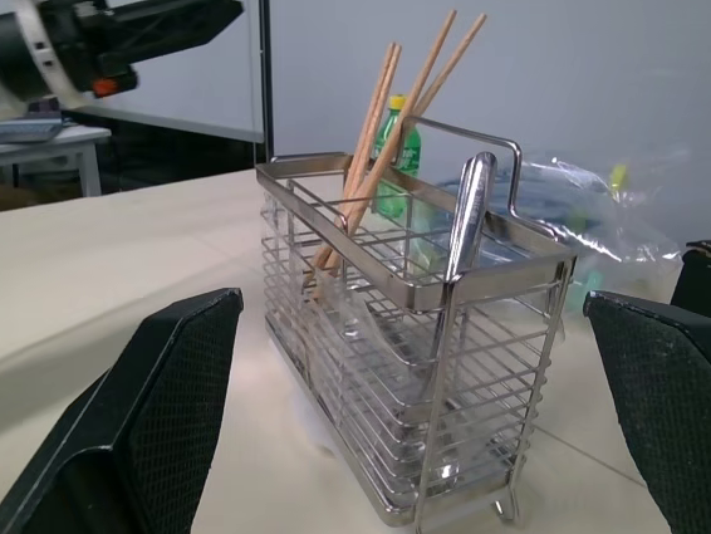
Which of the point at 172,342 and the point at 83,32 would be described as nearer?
the point at 172,342

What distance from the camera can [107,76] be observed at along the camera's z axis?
0.958ft

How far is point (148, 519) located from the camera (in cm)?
6.1

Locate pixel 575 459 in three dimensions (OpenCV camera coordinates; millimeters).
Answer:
(134, 117, 301)

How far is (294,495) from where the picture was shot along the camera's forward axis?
27.1 cm

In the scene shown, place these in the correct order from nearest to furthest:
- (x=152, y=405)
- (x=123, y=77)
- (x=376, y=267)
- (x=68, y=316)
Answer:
(x=152, y=405), (x=376, y=267), (x=123, y=77), (x=68, y=316)

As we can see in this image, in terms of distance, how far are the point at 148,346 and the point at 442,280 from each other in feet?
0.430

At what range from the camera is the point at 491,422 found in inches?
10.16

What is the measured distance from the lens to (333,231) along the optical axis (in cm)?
22.9

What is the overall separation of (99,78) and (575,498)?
1.200ft

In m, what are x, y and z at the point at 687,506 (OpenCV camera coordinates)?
(0.047, 0.034, 0.071)

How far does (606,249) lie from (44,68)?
0.525m

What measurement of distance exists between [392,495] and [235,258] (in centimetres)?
38.6

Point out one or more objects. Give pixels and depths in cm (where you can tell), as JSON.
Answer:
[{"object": "spoon", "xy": [470, 215], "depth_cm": 23.7}, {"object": "basket", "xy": [420, 390]}]

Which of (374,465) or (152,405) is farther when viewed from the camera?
(374,465)

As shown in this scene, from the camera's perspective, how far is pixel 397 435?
9.18 inches

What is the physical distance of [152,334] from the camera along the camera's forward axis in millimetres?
73

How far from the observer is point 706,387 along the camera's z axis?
0.221ft
